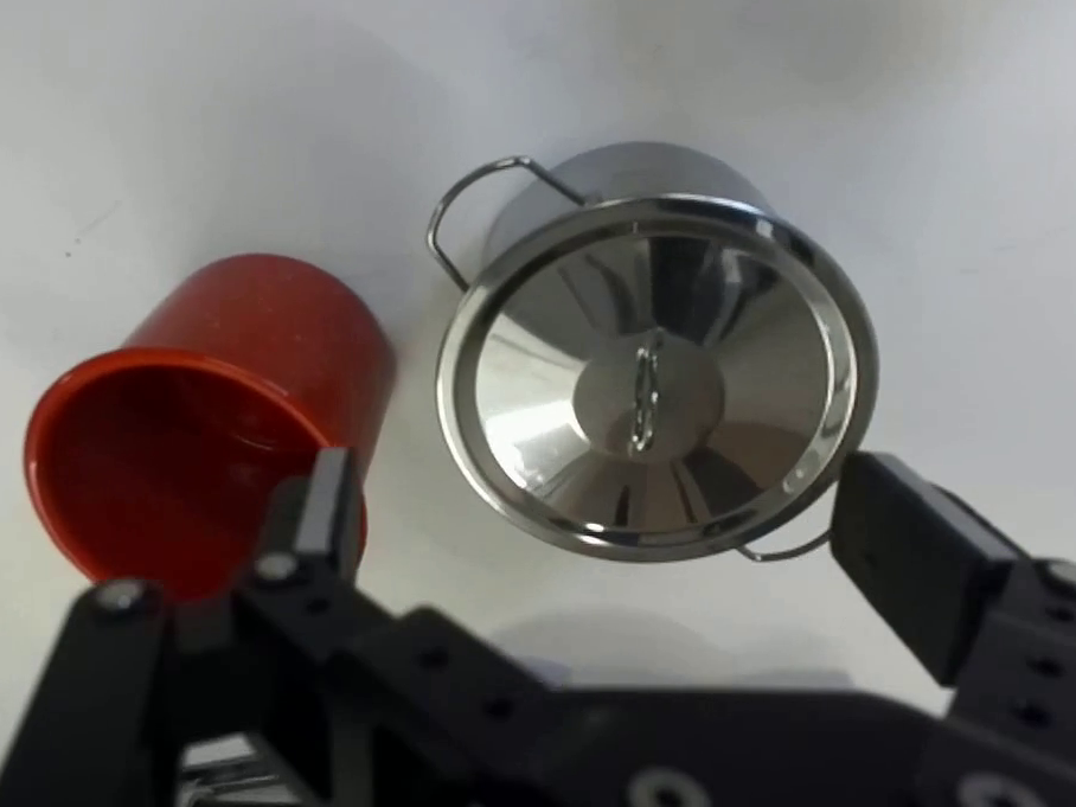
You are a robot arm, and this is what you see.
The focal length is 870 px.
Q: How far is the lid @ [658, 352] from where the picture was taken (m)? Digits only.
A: 0.202
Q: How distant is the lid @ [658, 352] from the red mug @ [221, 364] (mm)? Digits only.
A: 103
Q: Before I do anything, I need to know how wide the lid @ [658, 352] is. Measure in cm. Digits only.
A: 9.9
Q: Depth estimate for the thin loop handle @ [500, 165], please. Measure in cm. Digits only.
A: 25.3
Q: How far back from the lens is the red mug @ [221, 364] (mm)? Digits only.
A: 206
